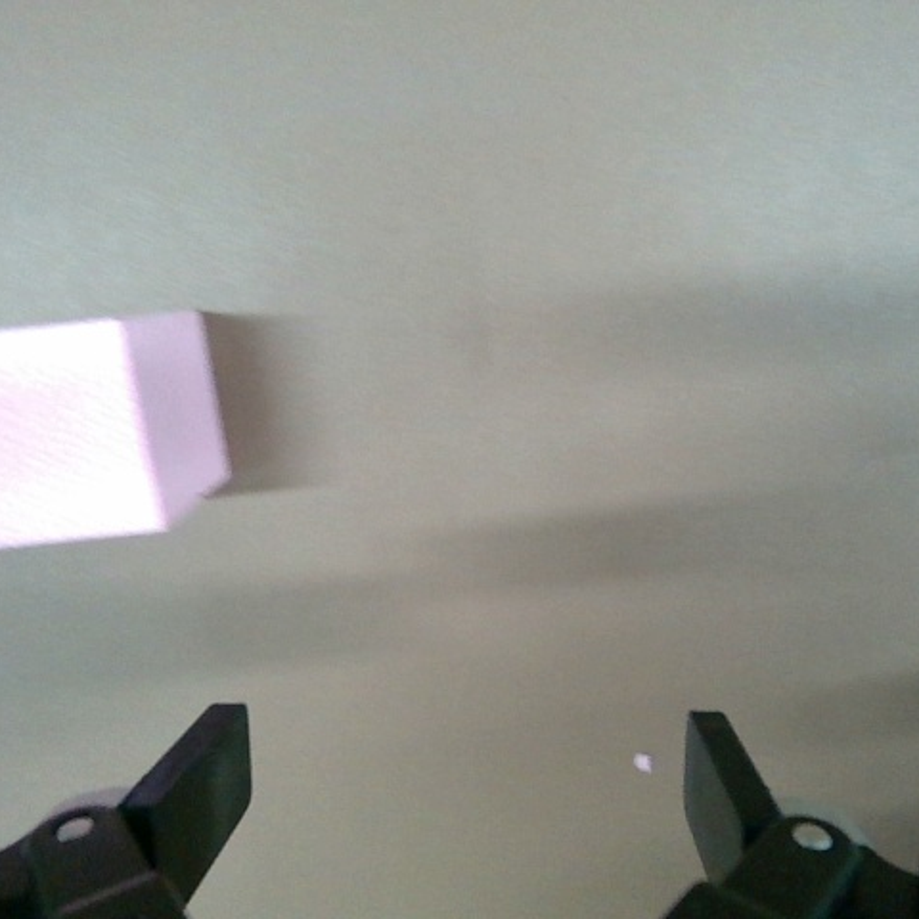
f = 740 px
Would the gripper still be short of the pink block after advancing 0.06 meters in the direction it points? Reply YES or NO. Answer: NO.
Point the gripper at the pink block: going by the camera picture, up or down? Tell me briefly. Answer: Direction: up.
